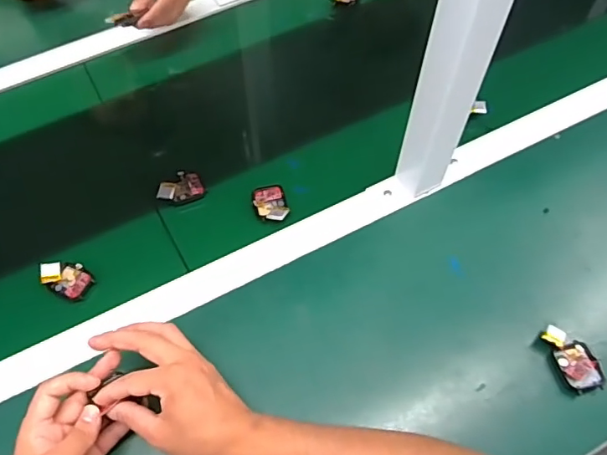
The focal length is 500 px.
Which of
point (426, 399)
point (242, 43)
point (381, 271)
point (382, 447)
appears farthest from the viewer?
point (242, 43)

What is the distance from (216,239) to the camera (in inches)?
22.03

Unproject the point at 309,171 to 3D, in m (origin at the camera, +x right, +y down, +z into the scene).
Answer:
(0.006, -0.065, 0.615)

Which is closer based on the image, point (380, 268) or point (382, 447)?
point (382, 447)

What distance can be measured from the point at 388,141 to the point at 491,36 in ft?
0.661

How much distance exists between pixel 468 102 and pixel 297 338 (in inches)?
10.92

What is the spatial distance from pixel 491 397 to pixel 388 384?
0.093m

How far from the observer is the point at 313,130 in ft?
3.649

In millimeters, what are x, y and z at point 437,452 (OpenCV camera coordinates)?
(101, 171, 373)

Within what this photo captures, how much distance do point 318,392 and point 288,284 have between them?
114mm

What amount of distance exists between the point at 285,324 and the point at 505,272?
0.234 meters

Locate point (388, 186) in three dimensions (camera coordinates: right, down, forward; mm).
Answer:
(97, -46, 591)

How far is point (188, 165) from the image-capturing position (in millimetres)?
1227

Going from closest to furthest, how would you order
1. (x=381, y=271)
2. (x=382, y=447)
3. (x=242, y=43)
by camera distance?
(x=382, y=447), (x=381, y=271), (x=242, y=43)

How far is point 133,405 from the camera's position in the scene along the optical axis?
0.394 meters

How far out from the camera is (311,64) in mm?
1064

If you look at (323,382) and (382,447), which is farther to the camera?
(323,382)

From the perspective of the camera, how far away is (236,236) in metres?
0.562

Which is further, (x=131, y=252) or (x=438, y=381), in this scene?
(x=131, y=252)

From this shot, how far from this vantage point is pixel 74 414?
1.301 feet

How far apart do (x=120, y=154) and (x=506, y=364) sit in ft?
3.300

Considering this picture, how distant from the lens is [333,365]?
0.489 m

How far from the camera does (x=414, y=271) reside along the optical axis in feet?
1.737
